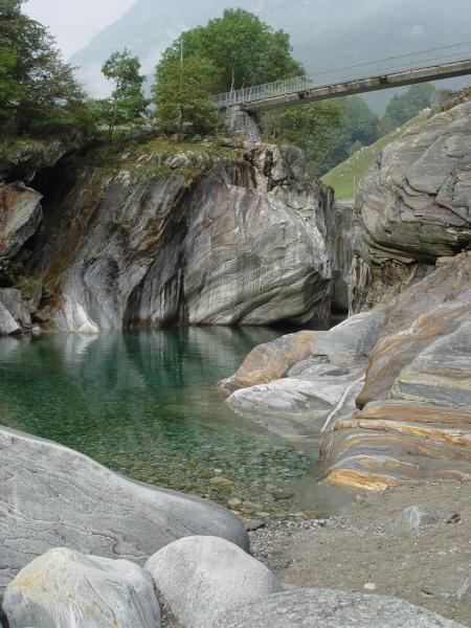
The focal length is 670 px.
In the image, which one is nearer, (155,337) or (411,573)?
(411,573)

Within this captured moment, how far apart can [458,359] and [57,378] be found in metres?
14.3

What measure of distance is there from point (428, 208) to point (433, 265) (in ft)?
7.98

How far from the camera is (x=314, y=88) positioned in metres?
48.0

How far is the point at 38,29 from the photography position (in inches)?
1583

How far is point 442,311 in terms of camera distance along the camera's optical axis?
15391 millimetres

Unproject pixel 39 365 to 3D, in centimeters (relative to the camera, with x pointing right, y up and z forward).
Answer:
(-732, -193, 2511)

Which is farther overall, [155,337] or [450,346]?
[155,337]

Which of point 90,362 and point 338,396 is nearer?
point 338,396

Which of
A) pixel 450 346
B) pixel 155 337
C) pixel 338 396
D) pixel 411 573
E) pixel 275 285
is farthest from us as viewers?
pixel 275 285

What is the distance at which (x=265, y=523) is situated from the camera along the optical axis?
988 cm

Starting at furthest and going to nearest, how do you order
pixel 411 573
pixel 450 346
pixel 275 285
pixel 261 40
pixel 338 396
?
pixel 261 40, pixel 275 285, pixel 338 396, pixel 450 346, pixel 411 573

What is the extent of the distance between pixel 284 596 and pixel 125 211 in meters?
37.5

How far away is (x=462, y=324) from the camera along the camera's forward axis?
14.1 metres

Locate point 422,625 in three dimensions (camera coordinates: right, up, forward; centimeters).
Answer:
(133, -222, 481)

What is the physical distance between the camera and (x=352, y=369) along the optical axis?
1894cm

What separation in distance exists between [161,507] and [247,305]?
1491 inches

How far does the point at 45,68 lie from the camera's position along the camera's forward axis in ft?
134

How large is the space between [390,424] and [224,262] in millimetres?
32558

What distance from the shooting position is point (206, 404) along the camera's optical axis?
19.0 metres

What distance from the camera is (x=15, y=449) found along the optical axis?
7434 mm

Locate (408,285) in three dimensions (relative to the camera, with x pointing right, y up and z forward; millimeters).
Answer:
(6016, 1000, 23375)

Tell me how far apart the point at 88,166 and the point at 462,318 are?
3406 centimetres
